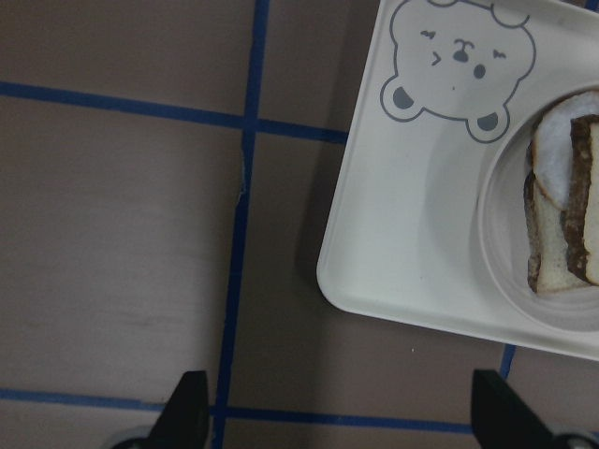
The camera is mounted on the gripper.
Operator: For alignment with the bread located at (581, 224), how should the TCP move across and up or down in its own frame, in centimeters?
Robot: right 18.6; up 4.2
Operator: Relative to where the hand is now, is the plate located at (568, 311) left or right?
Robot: right
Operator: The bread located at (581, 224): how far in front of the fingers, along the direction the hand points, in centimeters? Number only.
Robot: 15.5
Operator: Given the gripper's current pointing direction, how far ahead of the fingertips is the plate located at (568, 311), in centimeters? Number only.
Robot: 21.4
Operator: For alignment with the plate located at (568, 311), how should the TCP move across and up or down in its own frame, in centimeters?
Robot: right 21.7; down 4.0
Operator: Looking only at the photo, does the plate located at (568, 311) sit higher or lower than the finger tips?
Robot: higher
